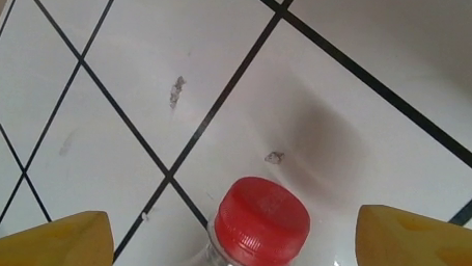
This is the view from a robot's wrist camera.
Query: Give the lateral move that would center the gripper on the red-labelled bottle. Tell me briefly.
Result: Roughly 0.4 inches right for the red-labelled bottle.
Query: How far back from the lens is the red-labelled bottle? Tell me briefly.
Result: Approximately 5.0 inches.
